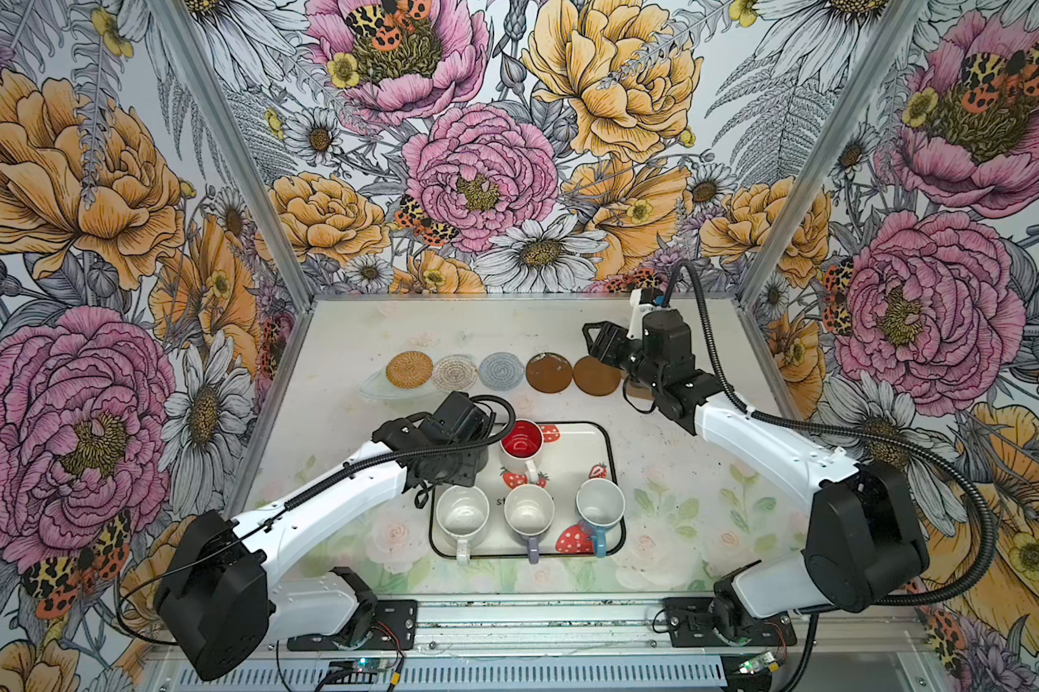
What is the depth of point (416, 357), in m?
1.11
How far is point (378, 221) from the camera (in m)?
1.11
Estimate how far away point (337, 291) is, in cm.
128.3
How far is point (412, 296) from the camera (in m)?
1.28
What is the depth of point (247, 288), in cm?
101.8
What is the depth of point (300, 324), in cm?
125.8
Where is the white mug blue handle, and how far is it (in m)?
(594, 497), 0.801 m
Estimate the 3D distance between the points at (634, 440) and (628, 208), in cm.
53.3
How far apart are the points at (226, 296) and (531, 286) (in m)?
0.72
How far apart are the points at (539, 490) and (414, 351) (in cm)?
48.0
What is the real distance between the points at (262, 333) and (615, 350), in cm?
81.4
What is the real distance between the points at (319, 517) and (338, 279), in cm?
89.8
